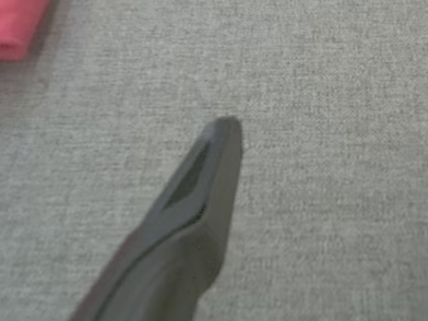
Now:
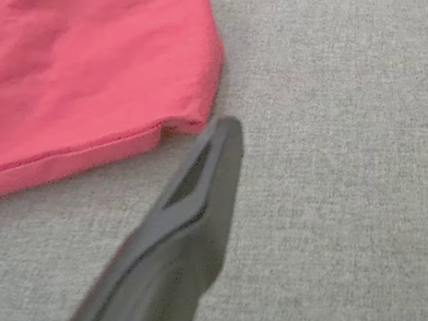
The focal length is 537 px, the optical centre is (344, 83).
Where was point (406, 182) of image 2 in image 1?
[302, 116]
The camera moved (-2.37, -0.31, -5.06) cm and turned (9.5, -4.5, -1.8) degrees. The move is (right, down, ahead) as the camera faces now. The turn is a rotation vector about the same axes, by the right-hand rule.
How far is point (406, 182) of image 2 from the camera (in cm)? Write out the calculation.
Match in image 1: (302, 116)
Lens distortion: small
Corrected for the turn = (302, 116) rotated by (-9.5, 4.5, 1.8) degrees = (341, 206)
Parallax in x = 341 - 406 = -65 px
Pixels from centre = 341 - 344 = -3 px
Depth = (focal length * move right - pixels from centre * move ahead) / parallax = (537 * (-2.37) - (-3) * (-5.06)) / (-65) = (-1272.69 - 15.18) / (-65) = -1287.87 / (-65) = 19.8 cm
